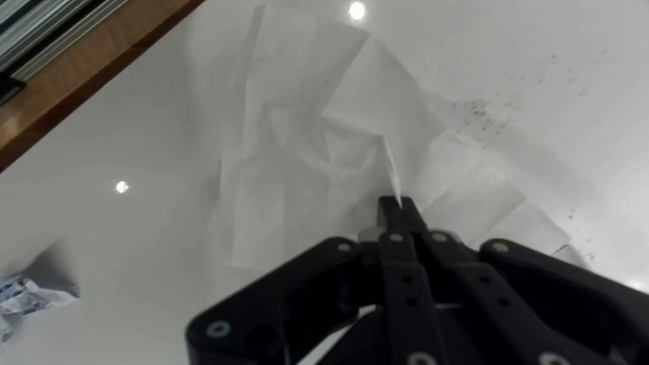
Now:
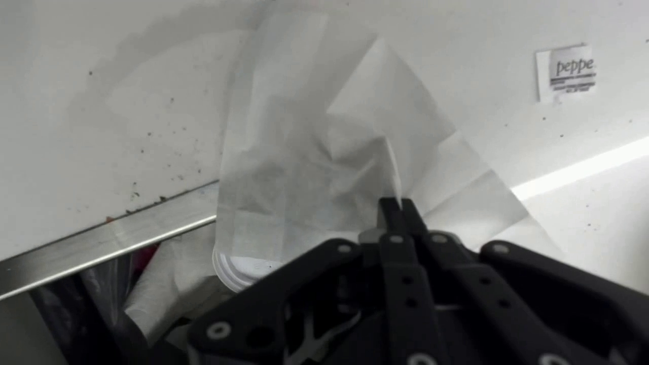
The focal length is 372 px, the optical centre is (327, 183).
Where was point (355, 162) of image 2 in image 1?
moved
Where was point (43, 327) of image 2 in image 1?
out of view
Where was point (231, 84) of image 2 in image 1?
hidden
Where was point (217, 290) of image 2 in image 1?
out of view
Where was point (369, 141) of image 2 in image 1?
moved
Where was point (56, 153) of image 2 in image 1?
hidden
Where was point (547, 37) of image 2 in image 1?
out of view
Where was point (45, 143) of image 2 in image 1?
hidden
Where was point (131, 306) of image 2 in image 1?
out of view
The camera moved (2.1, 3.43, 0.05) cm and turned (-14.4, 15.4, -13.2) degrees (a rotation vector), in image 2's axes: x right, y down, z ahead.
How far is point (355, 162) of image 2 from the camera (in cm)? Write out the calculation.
In image 1: it moved, so can't triangulate
Estimated depth ≈ 17.3 cm
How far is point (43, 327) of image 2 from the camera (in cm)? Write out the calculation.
In image 1: out of view, so can't triangulate
Estimated depth ≈ 26.9 cm
